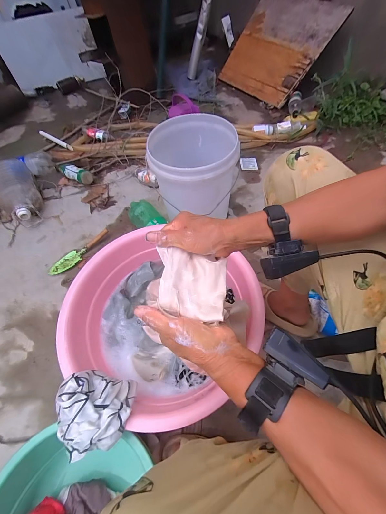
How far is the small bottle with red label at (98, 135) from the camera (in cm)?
121.7
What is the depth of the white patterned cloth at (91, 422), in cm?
40.6
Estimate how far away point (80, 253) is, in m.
0.839
